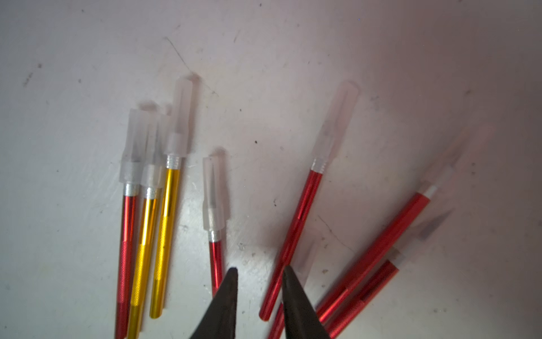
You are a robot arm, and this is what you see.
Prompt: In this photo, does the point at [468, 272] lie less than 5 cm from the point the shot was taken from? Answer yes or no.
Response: No.

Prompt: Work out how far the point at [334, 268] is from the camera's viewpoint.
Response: The point at [334, 268] sits about 12.2 cm away.

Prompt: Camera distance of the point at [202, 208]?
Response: It's 12.1 cm away.

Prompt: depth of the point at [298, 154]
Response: About 11.5 cm from the camera.

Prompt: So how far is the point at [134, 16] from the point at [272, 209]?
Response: Somewhere around 13.3 cm.

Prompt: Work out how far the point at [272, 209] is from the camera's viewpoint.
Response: Maybe 11.9 cm.

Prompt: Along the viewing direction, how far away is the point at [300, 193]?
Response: 11.8 cm from the camera.

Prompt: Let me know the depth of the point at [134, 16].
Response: 11.0 cm from the camera.

